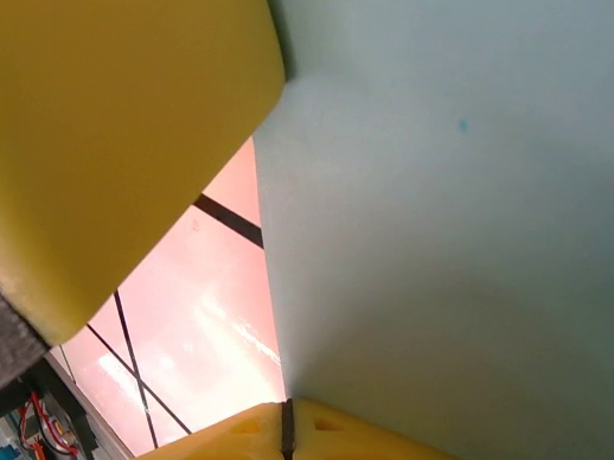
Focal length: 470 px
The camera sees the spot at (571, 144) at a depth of 41 mm.
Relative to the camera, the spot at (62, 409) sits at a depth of 302 mm.
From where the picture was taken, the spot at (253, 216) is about 77 mm away.
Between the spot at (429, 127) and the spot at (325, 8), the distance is 17 mm.
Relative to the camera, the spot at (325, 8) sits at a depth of 52 mm.
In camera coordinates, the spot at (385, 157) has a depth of 55 mm.
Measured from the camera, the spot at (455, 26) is 44 mm away.
